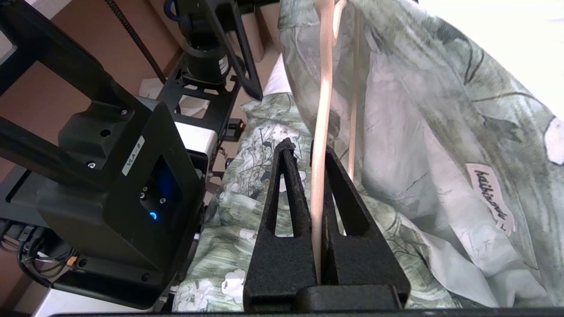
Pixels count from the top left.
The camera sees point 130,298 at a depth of 0.391 meters.
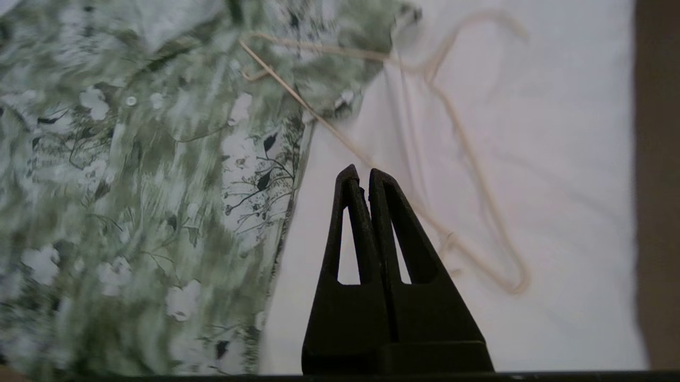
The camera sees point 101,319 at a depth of 0.363 meters.
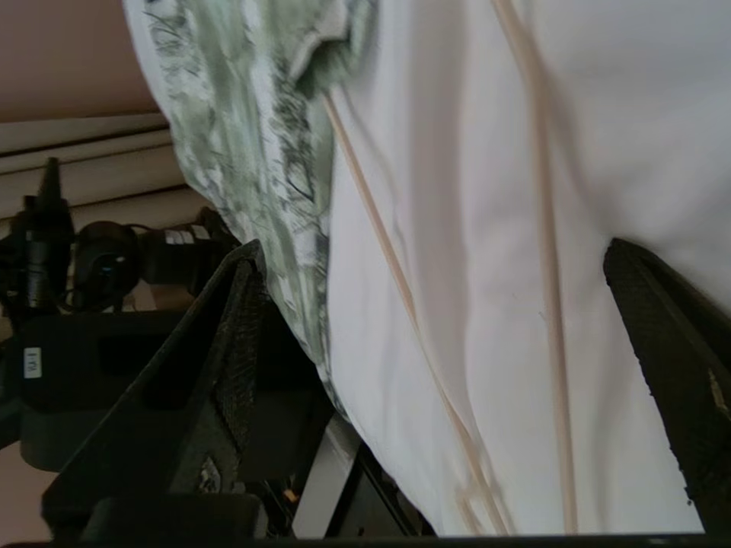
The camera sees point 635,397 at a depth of 0.107 meters.
